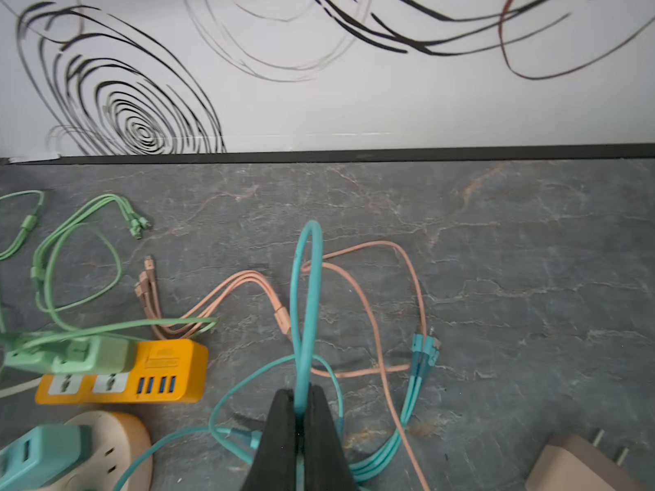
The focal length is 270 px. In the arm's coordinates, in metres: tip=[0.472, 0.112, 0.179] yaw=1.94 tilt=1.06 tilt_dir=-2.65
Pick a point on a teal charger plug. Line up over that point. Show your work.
Teal charger plug: at (53, 447)
Where the gripper would land: (333, 420)
Gap right in the image ≈ -0.202 m
Gap up in the image ≈ -0.016 m
Image right, in the arm's axes = (cos(yaw), sin(yaw)) = (cos(1.94), sin(1.94)) = (-0.361, 0.933)
Image up, in the arm's axes = (-sin(yaw), cos(yaw)) = (-0.933, -0.361)
Move = gap right × image right + gap up × image up = -0.202 × (-0.361, 0.933) + (-0.016) × (-0.933, -0.361) = (0.088, -0.183) m
Goal = tip + move = (0.472, 0.112) + (0.088, -0.183) = (0.560, -0.071) m
Distance to move = √(0.088² + (-0.183)²) = 0.203 m
Lined up before the move (within 0.02 m)? 0.203 ≥ 0.02, so no
